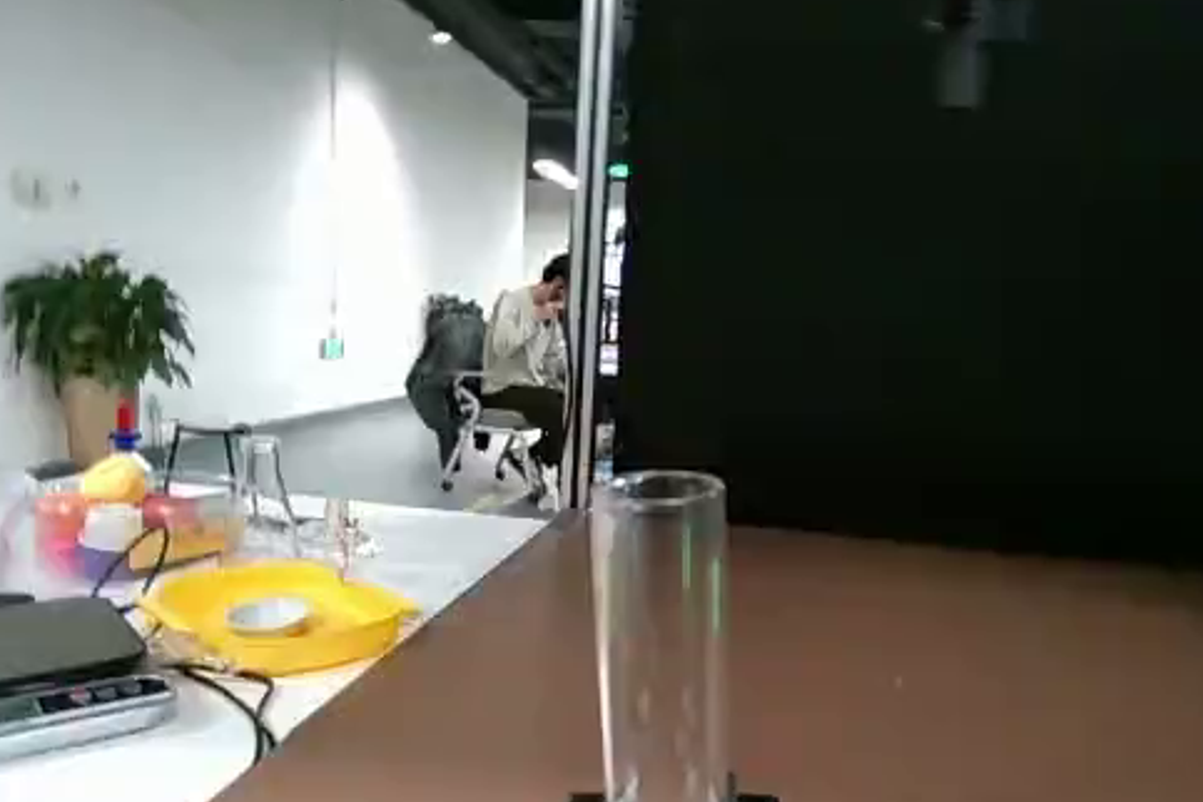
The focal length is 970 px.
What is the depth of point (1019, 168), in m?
1.24
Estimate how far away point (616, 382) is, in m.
1.35
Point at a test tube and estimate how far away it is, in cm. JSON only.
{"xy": [658, 524], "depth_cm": 12.6}
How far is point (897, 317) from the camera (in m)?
1.29
